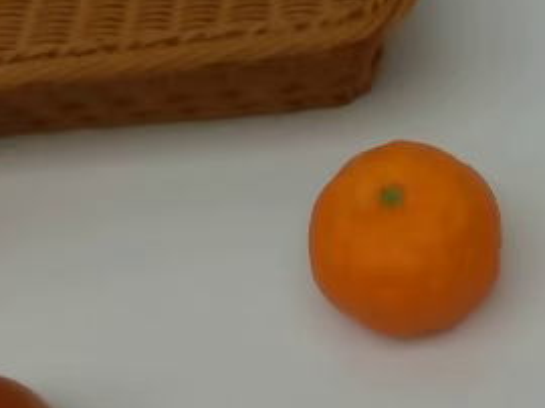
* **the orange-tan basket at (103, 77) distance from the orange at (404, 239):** 6 inches
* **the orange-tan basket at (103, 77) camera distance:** 20 inches
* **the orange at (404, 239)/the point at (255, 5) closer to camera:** the orange at (404, 239)
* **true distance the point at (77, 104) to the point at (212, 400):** 6 inches
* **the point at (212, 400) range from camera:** 18 inches
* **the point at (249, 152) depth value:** 21 inches
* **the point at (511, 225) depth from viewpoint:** 19 inches
